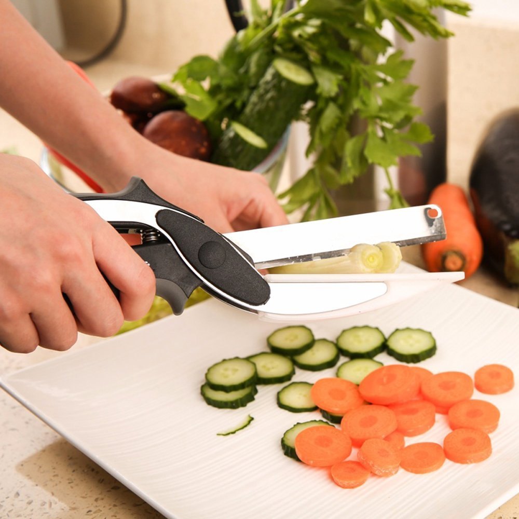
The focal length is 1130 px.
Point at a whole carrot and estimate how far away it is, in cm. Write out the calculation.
Location: (458, 234)
Edge pixels: (450, 183), (455, 270)
Size in the image = sqrt((455 - 450)**2 + (270 - 183)**2) = 87 px
Physical size ~ 6.1 cm
Depth = focal length * physical size / size in the image = 1130 * 6.1 / 87 = 79.2 cm
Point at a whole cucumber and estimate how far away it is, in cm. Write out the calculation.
Location: (262, 121)
Edge pixels: (228, 165), (292, 81)
Size in the image = sqrt((292 - 228)**2 + (165 - 81)**2) = 106 px
Physical size ~ 7.6 cm
Depth = focal length * physical size / size in the image = 1130 * 7.6 / 106 = 81.0 cm
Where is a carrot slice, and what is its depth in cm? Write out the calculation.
Location: (390, 385)
Edge pixels: (358, 390), (419, 380)
Size in the image = sqrt((419 - 358)**2 + (390 - 380)**2) = 62 px
Physical size ~ 3.5 cm
Depth = focal length * physical size / size in the image = 1130 * 3.5 / 62 = 63.8 cm
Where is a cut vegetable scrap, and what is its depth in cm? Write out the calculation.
Location: (351, 261)
Edge pixels: (269, 271), (400, 255)
Size in the image = sqrt((400 - 269)**2 + (271 - 255)**2) = 132 px
Physical size ~ 7.0 cm
Depth = focal length * physical size / size in the image = 1130 * 7.0 / 132 = 59.9 cm
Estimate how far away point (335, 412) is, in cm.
63.3
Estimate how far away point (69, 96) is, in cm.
66.1
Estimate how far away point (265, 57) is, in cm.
81.5
